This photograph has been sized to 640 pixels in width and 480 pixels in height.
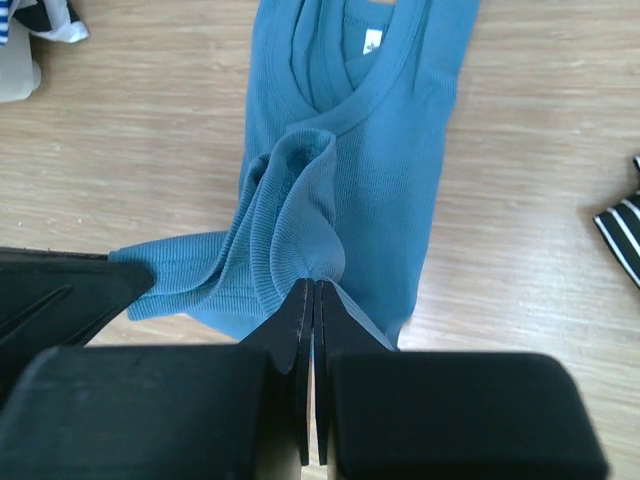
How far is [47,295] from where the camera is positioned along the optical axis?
163 millimetres

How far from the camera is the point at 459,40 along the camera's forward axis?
0.806 feet

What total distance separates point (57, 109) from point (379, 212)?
318 mm

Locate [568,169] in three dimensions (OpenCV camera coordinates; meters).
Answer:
(0.159, -0.045, 0.250)

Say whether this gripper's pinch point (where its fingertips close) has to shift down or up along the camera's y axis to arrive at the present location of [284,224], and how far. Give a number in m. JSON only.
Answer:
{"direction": "up", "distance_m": 0.025}

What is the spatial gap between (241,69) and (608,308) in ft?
1.025

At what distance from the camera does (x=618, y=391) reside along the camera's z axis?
26.1cm

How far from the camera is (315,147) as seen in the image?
203 millimetres

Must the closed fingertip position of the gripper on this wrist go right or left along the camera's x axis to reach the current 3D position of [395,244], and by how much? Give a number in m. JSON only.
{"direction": "right", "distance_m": 0.055}

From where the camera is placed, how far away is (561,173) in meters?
0.252

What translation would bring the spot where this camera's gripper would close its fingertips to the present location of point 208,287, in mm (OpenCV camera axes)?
(-52, 5, 41)

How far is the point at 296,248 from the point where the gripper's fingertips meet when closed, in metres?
0.028

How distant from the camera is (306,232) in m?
0.180

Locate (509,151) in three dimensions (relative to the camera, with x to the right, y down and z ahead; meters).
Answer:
(0.125, -0.059, 0.259)

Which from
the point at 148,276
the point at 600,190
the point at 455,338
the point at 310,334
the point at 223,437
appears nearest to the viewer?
the point at 223,437

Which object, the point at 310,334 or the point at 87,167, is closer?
the point at 310,334

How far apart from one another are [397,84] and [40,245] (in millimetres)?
378

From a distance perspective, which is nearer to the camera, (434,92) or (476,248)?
(434,92)

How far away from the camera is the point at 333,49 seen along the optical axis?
0.891 ft

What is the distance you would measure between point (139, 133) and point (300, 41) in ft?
0.546

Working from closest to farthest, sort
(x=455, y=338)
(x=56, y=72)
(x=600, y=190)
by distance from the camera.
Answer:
(x=600, y=190)
(x=455, y=338)
(x=56, y=72)

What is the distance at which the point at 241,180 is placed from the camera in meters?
0.313

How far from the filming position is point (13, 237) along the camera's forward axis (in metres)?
0.403

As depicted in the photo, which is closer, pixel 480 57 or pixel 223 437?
pixel 223 437

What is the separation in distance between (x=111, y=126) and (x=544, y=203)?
356 mm

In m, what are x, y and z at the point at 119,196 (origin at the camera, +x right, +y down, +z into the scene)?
(-0.185, -0.039, 0.356)

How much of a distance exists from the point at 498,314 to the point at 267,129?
21.2cm
